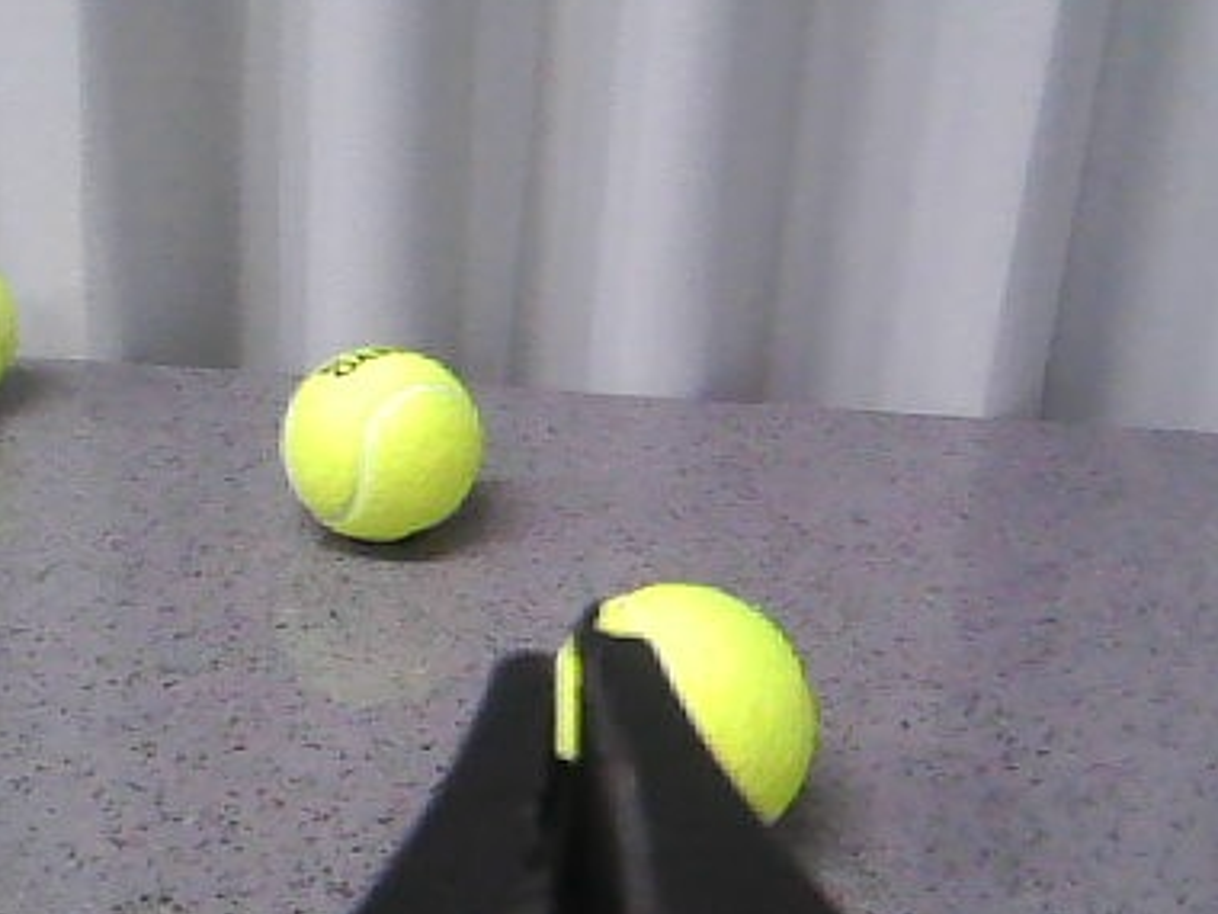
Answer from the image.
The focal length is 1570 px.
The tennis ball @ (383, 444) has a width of 0.07 m.
